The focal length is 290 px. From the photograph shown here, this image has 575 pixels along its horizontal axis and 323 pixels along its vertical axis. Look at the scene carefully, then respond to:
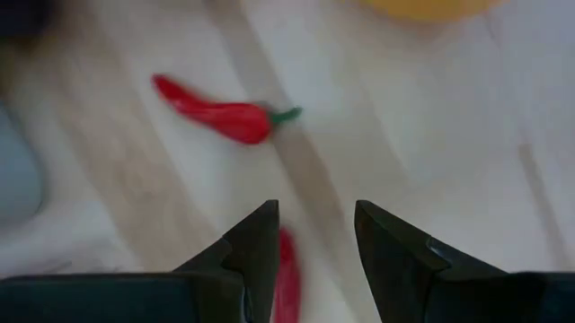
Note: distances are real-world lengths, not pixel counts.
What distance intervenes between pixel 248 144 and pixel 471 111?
0.084 meters

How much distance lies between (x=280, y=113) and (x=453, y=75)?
6.4cm

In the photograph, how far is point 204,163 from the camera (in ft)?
0.418

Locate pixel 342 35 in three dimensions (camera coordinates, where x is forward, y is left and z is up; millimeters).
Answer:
(107, -19, 48)

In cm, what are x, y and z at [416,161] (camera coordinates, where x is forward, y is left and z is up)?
(11.1, -4.8, 0.1)

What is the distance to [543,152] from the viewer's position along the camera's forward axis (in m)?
0.103

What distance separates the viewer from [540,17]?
0.311ft

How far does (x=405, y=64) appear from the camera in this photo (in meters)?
0.105

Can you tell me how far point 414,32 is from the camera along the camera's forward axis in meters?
0.102

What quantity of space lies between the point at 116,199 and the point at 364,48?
0.131 metres

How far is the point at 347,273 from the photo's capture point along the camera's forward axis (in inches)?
4.96

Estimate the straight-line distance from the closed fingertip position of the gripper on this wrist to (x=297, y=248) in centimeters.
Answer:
2.6

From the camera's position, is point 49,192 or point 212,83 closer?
point 212,83

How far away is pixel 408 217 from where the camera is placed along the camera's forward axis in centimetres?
11.6

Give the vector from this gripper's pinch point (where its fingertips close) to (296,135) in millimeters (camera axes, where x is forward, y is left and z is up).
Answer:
(8, 8, 31)

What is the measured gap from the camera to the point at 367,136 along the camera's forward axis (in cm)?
11.3

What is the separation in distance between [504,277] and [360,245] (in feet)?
0.193

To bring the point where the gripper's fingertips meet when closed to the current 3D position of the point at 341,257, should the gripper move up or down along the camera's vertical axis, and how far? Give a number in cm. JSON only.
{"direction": "down", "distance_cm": 2.1}

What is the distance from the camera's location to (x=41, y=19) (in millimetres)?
125

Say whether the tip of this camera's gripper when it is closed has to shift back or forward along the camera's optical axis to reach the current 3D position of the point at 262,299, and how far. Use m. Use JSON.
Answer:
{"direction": "back", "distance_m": 0.033}

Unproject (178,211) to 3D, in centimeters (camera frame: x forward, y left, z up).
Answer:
(13.5, 5.2, -2.2)

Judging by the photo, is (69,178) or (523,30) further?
(69,178)

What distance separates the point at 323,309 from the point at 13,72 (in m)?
0.182

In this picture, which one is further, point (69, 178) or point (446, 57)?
point (69, 178)

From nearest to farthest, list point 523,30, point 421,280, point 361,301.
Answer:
point 421,280 → point 523,30 → point 361,301

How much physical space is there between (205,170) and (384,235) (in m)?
0.081

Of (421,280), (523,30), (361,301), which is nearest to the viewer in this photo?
(421,280)
